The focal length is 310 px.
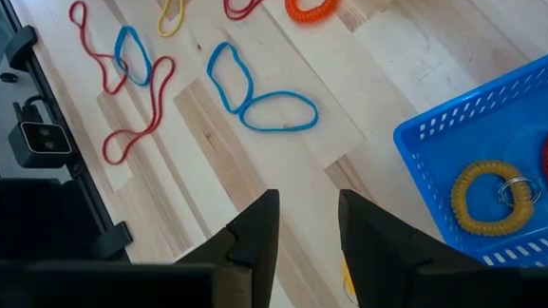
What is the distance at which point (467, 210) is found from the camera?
0.714ft

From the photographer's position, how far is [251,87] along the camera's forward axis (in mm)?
290

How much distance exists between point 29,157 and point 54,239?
11.0 cm

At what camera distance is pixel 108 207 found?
35.2cm

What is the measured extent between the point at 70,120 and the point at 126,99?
93 millimetres

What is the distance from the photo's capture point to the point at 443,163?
0.741 feet

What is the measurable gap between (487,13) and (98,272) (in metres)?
0.28

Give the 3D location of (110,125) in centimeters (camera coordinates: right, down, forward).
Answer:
(-18.9, -3.2, 35.8)

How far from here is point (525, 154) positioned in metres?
0.21

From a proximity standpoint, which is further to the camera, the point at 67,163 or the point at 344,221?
the point at 67,163

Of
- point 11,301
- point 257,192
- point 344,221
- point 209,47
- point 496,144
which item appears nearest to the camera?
point 11,301

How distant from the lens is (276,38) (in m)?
0.28

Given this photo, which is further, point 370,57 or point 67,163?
point 67,163

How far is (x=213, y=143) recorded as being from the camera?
305 mm

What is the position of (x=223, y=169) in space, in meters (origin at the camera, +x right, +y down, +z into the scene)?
(-0.048, 0.015, 0.299)

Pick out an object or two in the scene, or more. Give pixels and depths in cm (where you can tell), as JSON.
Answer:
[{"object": "yellow coil band", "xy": [489, 197]}, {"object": "blue bin", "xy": [478, 166], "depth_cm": 21.3}]

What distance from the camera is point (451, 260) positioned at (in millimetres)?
59

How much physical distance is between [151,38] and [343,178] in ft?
0.85
